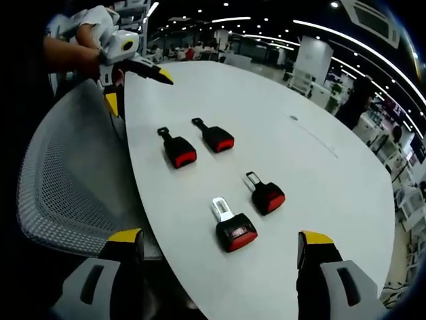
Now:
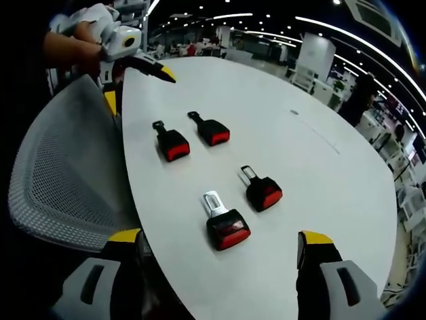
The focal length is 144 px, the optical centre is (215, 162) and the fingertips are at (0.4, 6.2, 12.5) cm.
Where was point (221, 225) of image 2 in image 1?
[230, 229]
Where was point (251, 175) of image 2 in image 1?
[255, 181]
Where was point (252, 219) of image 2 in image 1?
[257, 222]
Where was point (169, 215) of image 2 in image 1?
[180, 221]
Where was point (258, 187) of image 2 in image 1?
[262, 192]
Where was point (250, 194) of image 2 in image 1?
[255, 199]
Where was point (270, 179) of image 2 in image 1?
[273, 184]
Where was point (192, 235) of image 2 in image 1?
[203, 239]
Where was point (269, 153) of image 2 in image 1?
[271, 159]
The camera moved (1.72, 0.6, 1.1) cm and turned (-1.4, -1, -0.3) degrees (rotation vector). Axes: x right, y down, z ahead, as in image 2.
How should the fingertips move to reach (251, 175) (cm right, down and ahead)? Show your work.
In image 1: (255, 181)
Lens distortion: small
With the camera's turn undone = (255, 181) rotated by (1.4, 1, 0.3) degrees = (258, 178)
Shift in x = 258 - 251 = 7 px, too small to triangulate
Depth by eye: about 26.5 cm
Right of the camera: about 6.8 cm
Down from the camera: about 2.4 cm
Offset = (right, down, depth) - fingertips = (6.8, 2.4, 26.5) - (0.4, 6.2, 12.5) = (6.4, -3.8, 14.0) cm
If I closed now, would that point be between the fingertips? no
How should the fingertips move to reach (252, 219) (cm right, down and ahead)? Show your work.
In image 1: (257, 222)
Lens distortion: small
With the camera's turn undone = (257, 222) rotated by (1.4, 1, 0.3) degrees = (259, 218)
Shift in x = 259 - 252 = 7 px, too small to triangulate
Depth by eye: about 21.6 cm
Right of the camera: about 6.0 cm
Down from the camera: about 9.3 cm
Offset = (right, down, depth) - fingertips = (6.0, 9.3, 21.6) - (0.4, 6.2, 12.5) = (5.6, 3.1, 9.1) cm
If I closed now, would that point be between the fingertips? no
